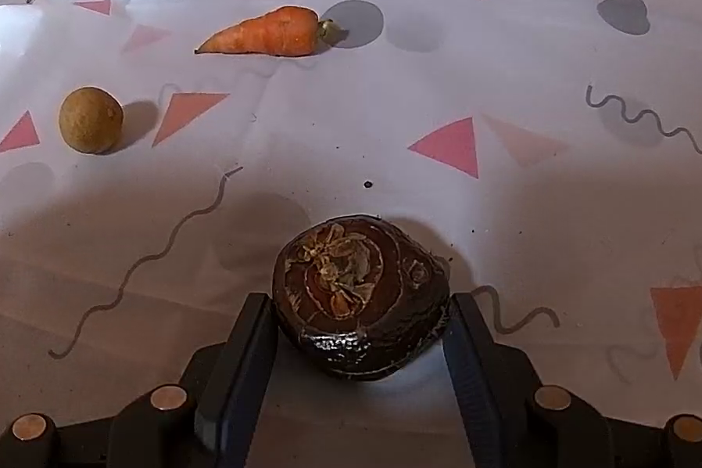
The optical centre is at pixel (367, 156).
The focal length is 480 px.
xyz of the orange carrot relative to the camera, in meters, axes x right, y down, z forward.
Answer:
(-0.027, -0.061, 0.191)
